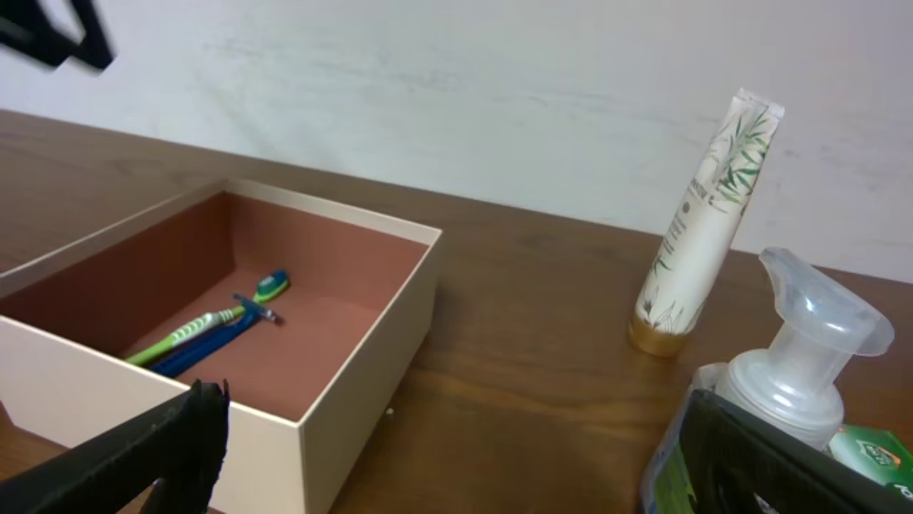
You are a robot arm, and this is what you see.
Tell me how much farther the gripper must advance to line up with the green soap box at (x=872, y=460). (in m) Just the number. 0.138
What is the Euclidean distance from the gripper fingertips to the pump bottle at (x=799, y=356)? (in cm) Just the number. 15.7
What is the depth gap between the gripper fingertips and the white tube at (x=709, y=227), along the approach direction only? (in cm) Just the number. 22.8
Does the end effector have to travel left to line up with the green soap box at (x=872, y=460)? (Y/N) N
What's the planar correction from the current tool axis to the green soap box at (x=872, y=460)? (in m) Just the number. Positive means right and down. (0.261, 0.164)
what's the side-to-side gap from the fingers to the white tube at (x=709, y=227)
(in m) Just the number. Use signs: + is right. 0.177
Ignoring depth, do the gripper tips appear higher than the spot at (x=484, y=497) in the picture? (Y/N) Y
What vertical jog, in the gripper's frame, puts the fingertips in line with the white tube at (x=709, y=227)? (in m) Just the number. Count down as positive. 0.044
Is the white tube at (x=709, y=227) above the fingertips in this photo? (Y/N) Y
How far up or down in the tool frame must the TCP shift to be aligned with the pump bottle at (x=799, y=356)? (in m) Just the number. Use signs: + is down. 0.038
